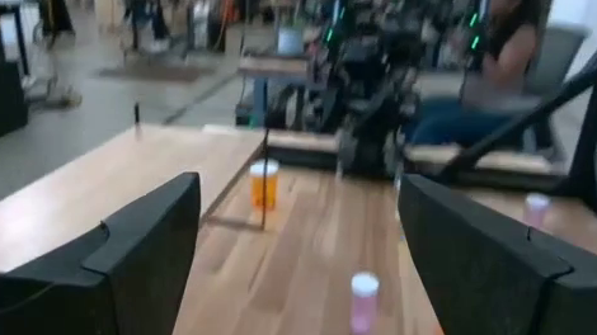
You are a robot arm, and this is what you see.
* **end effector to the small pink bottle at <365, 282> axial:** 23.9 cm
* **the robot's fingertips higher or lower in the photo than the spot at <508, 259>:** Higher
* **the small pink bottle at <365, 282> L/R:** Right
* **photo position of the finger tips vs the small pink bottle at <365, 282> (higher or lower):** Higher
